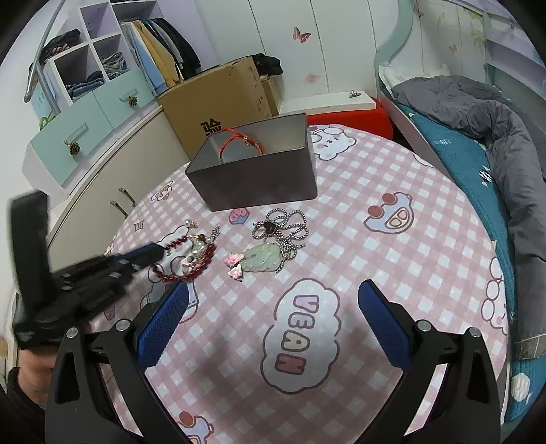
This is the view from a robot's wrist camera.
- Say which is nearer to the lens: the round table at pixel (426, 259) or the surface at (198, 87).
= round table at pixel (426, 259)
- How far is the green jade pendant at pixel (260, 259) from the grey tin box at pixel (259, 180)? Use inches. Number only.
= 3.3
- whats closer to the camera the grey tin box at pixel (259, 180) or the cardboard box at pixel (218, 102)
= grey tin box
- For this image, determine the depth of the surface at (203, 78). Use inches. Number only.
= 28.2
